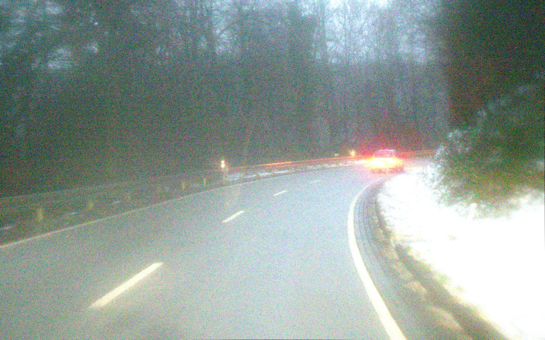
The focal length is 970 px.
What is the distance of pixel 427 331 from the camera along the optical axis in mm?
8994

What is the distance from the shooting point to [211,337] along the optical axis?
852 centimetres

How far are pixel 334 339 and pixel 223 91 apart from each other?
50641mm

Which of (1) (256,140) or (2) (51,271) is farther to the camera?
(1) (256,140)

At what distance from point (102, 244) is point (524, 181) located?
8246mm

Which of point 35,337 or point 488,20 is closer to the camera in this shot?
point 35,337

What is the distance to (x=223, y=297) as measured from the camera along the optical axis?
11.0m

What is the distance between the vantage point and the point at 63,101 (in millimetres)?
33391

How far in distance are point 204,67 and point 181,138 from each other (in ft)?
38.6

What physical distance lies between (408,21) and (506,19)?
338 inches

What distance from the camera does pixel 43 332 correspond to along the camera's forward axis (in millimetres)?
8733

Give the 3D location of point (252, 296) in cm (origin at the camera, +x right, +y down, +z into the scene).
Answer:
(-21, 144, 1086)

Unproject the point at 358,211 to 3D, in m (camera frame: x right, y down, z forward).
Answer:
(2.28, 1.16, 25.32)

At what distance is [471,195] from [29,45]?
14644 mm

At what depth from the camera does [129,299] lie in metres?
10.6

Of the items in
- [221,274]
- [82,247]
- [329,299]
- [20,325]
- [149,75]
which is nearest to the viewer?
[20,325]

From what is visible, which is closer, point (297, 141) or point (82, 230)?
point (82, 230)

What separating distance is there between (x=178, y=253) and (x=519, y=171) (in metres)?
7.71

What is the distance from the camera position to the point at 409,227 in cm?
1848

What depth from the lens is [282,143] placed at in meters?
71.8

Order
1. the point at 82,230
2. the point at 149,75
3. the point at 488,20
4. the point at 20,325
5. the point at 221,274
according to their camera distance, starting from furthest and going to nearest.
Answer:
1. the point at 149,75
2. the point at 488,20
3. the point at 82,230
4. the point at 221,274
5. the point at 20,325

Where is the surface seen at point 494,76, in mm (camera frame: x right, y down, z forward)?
(8309, -3331, 36190)

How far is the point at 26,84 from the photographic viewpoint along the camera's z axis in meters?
31.2
